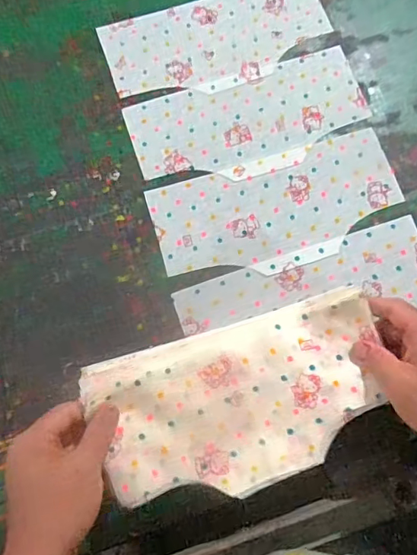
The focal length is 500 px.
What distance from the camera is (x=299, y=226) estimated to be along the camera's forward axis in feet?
1.879

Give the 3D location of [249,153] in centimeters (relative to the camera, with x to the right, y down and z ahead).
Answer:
(4.9, -14.7, 60.1)

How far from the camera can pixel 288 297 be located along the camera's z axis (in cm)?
55.0

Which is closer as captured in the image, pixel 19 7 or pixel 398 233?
pixel 398 233

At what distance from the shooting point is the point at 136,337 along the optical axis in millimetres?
537

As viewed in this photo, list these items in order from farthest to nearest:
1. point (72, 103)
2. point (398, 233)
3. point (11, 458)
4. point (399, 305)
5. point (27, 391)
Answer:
point (72, 103) > point (398, 233) > point (27, 391) > point (399, 305) > point (11, 458)

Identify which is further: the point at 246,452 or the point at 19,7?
the point at 19,7

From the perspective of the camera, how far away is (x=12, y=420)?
511mm

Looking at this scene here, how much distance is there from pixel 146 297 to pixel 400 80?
1.359ft

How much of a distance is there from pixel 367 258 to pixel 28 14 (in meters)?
0.538

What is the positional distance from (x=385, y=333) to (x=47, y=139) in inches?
17.54

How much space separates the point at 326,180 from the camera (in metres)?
0.589

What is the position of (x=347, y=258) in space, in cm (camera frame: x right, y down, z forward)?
(15.6, -2.1, 56.2)

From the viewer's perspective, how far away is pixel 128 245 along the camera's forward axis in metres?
0.566

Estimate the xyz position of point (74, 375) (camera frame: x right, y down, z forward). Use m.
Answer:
(-0.140, 0.104, 0.524)

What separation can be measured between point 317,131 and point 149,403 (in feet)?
1.237

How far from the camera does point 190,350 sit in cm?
48.0

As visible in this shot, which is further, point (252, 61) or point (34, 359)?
point (252, 61)

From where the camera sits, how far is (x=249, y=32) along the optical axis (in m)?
0.652

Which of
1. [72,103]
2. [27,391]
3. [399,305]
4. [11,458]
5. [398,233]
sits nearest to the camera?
[11,458]

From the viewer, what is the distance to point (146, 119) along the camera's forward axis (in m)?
0.613

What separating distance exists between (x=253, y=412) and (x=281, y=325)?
0.087 metres

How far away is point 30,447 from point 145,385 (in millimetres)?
109
